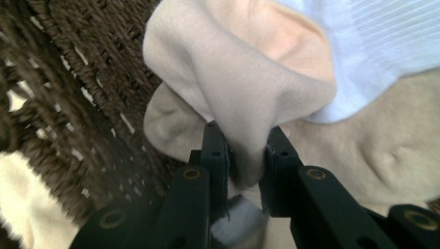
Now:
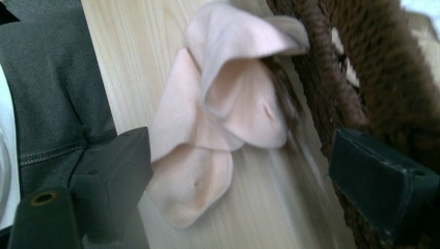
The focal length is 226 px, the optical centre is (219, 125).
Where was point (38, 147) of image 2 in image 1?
out of view
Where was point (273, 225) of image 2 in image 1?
out of view
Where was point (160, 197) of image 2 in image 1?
out of view
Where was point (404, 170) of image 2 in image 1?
on the gripper
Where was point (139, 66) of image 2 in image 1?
out of view
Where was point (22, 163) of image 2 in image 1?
out of view
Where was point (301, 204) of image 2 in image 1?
out of view
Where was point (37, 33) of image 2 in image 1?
out of view
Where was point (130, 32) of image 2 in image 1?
out of view
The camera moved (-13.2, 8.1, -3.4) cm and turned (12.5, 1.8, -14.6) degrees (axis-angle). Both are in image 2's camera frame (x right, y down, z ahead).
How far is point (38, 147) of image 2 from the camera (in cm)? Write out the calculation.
Match in image 1: out of view, so can't triangulate
Estimated depth ≈ 26.1 cm
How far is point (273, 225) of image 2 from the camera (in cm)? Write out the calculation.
Match in image 1: out of view, so can't triangulate
Estimated depth ≈ 17.0 cm
